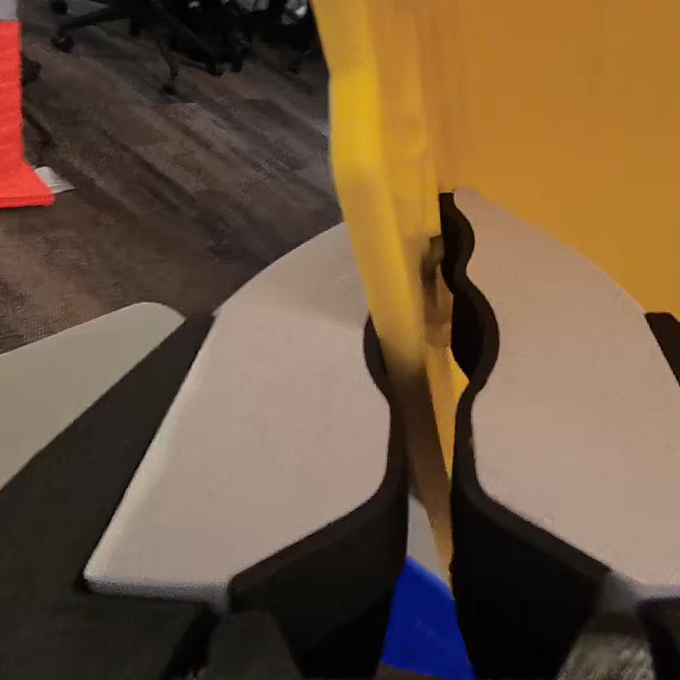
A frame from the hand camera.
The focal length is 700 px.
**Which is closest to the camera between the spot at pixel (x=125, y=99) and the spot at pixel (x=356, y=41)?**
the spot at pixel (x=356, y=41)

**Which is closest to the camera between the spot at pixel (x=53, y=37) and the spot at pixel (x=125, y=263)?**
the spot at pixel (x=125, y=263)

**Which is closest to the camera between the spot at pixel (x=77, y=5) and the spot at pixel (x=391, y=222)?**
the spot at pixel (x=391, y=222)

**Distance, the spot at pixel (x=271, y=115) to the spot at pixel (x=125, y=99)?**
0.61 metres

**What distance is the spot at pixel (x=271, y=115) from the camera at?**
2.85 metres

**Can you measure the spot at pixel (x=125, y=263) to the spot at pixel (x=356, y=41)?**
1.77 metres

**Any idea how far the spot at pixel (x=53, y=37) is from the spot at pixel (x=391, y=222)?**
2.94 metres

